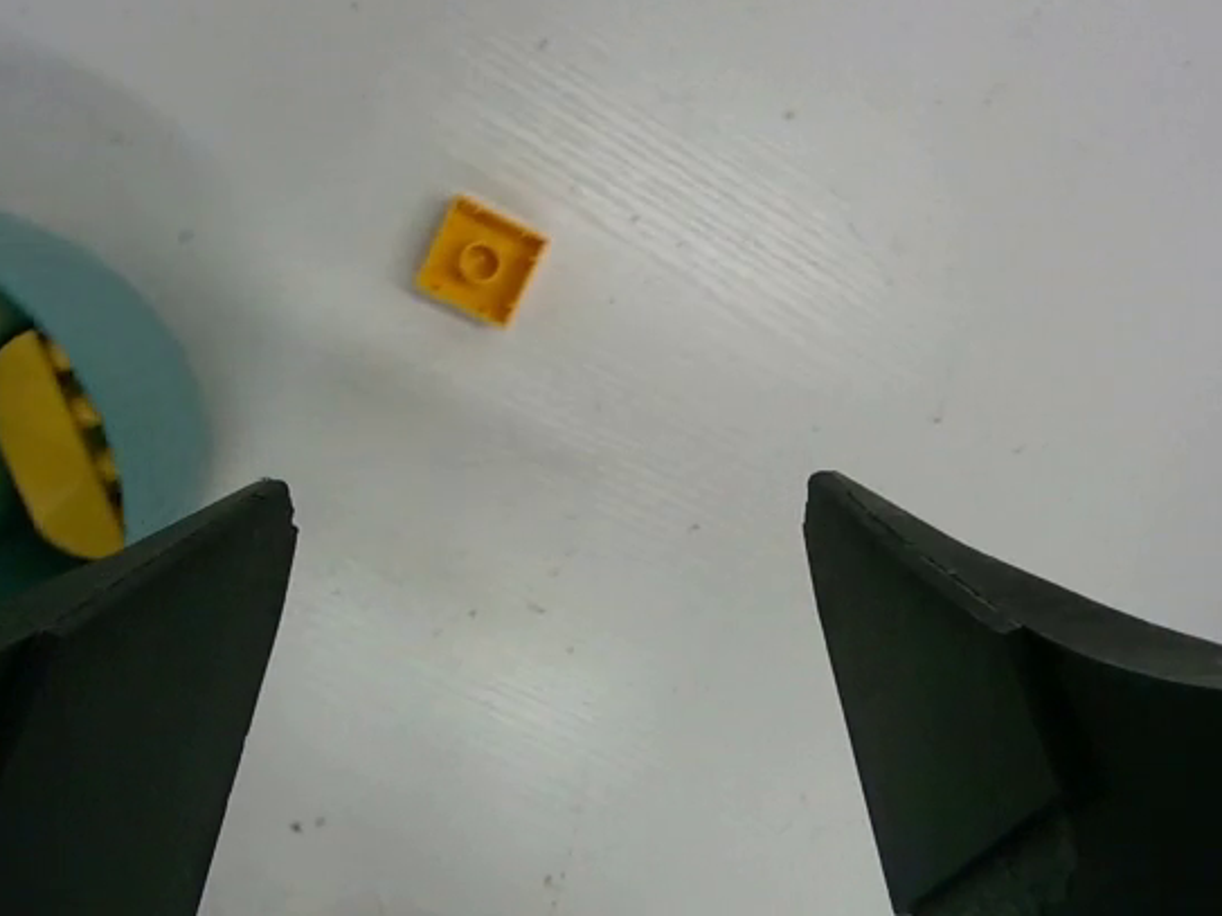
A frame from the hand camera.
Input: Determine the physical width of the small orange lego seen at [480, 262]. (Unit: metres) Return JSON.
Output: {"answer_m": 0.031}
